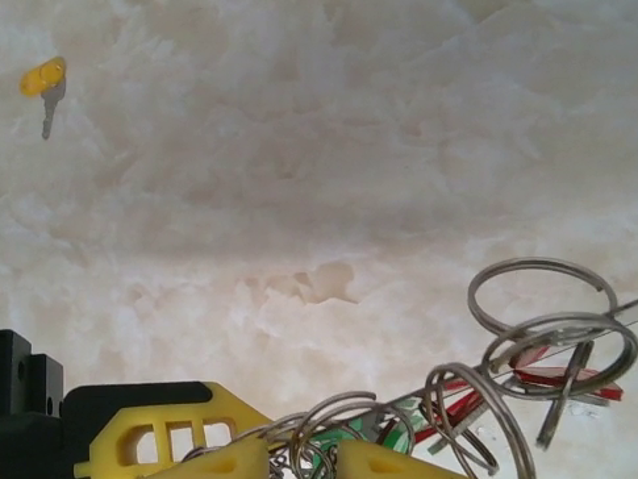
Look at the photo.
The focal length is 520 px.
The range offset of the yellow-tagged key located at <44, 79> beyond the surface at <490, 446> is 135 mm.
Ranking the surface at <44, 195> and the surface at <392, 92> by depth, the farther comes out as the surface at <44, 195>.
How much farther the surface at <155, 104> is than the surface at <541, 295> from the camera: 98 mm.
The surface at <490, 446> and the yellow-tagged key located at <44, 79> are 433 mm apart.
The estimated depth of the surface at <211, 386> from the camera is 146 mm.
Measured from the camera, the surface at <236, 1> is 378 mm away.
